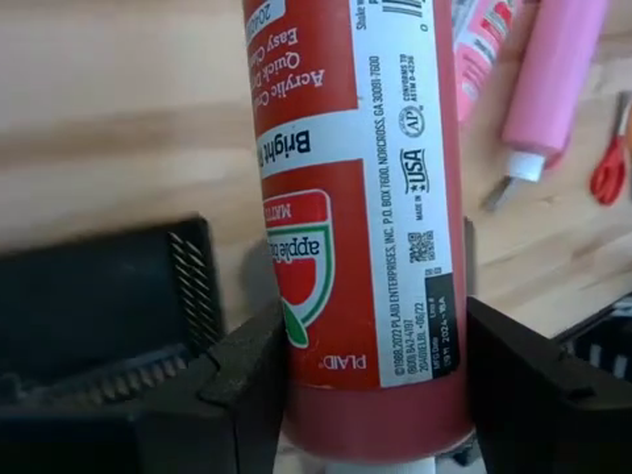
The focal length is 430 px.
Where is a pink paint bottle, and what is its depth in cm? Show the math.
Location: (569, 20)
Edge pixels: (515, 92), (574, 110)
Size in the image = √((574 − 515)² + (110 − 92)²) = 62 px
True size ≈ 4.8 cm
Distance from the camera = focal length × true size ÷ size in the image = 430 × 4.8 ÷ 62 = 33.3 cm
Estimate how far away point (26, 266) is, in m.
0.217
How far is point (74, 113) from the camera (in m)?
0.218
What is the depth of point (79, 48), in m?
0.211
